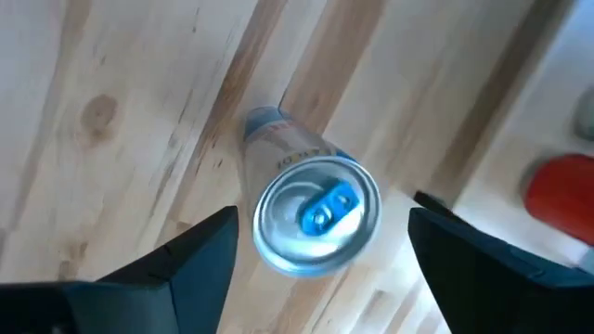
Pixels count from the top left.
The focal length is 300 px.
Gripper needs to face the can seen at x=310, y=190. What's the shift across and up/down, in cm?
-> 0.7 centimeters left, 0.2 centimeters up
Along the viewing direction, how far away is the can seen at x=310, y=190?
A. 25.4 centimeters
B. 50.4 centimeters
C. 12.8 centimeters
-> C.
